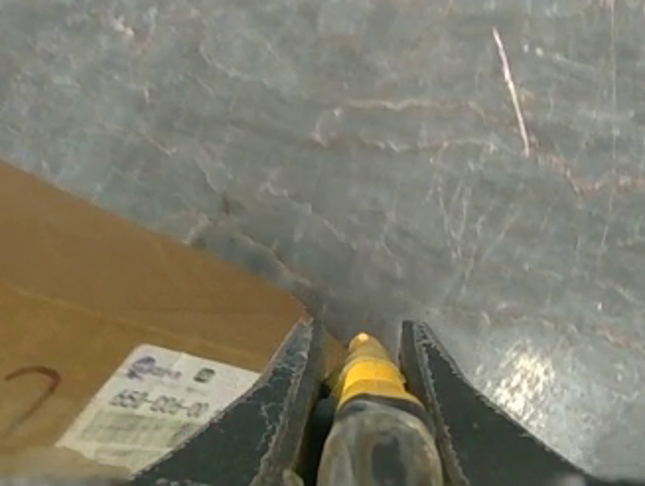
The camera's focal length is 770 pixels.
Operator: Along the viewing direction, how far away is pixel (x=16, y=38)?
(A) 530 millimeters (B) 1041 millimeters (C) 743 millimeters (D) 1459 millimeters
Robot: A
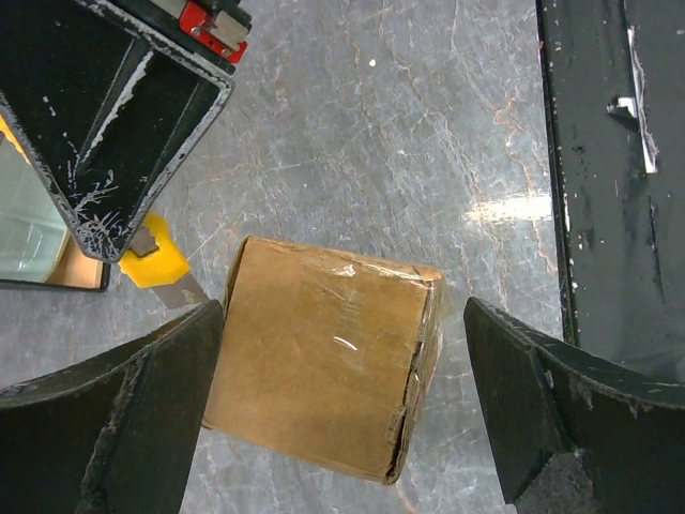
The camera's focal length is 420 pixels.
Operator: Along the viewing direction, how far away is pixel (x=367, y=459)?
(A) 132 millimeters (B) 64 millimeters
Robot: A
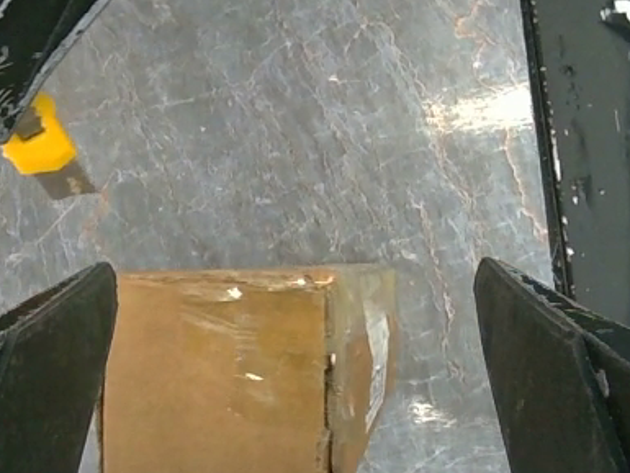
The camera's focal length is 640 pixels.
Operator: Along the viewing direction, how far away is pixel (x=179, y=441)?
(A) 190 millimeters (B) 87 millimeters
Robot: A
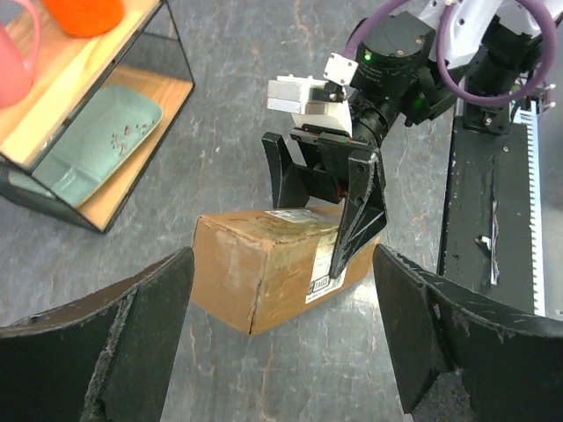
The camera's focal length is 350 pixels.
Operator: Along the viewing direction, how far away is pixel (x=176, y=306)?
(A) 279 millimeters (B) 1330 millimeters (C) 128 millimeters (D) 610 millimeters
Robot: C
